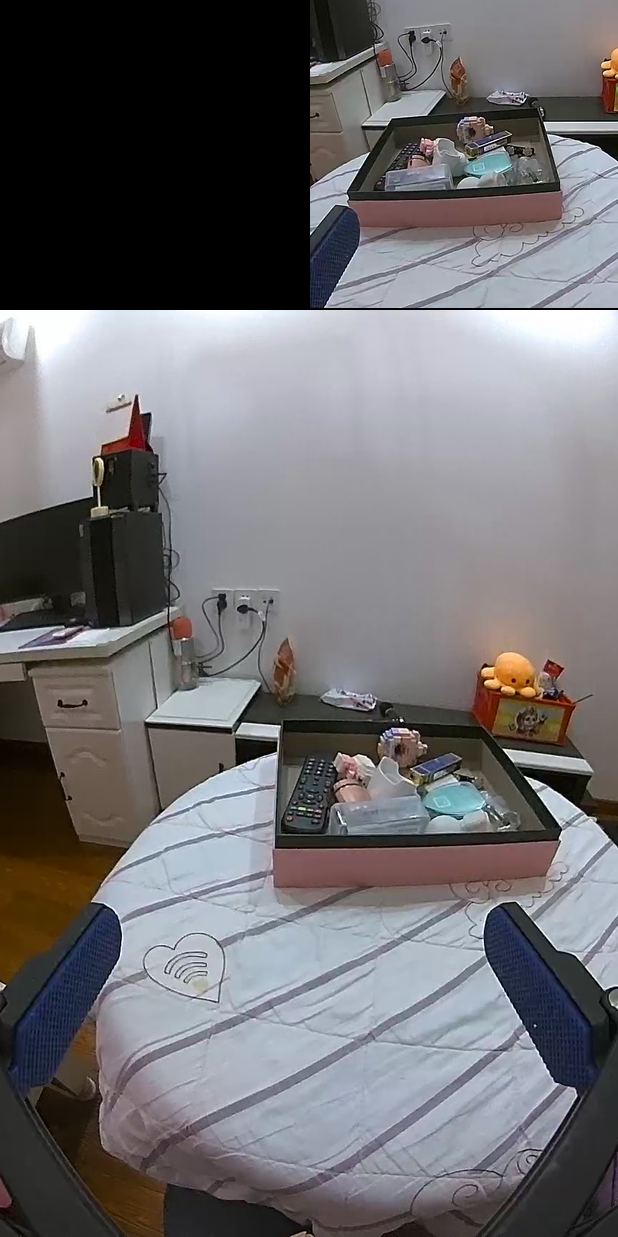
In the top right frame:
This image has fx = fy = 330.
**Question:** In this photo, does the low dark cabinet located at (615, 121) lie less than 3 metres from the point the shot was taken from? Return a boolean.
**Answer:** true

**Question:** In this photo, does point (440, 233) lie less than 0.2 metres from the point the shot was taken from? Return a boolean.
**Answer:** false

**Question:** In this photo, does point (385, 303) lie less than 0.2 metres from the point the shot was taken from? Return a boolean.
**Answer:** false

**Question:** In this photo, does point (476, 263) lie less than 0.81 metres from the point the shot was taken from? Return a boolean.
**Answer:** true

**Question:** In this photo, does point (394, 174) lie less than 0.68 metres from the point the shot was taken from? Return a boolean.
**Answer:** true

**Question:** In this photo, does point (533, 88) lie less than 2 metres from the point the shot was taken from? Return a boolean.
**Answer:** true

